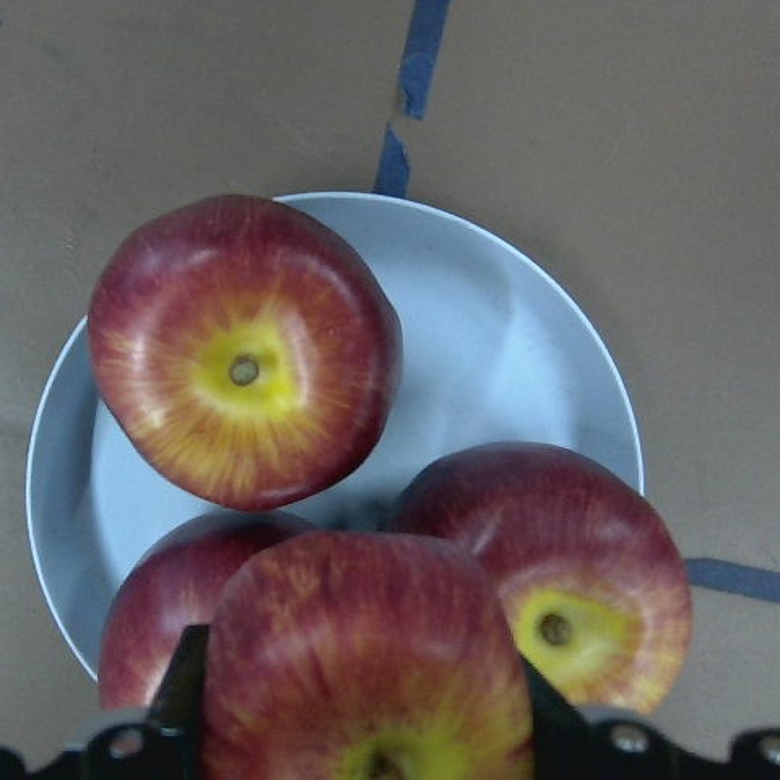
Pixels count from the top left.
Input: Which is closer to the hand's fingertips, the plate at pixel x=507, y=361 or the apple at pixel x=244, y=332? Return JSON.
Output: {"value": "apple"}
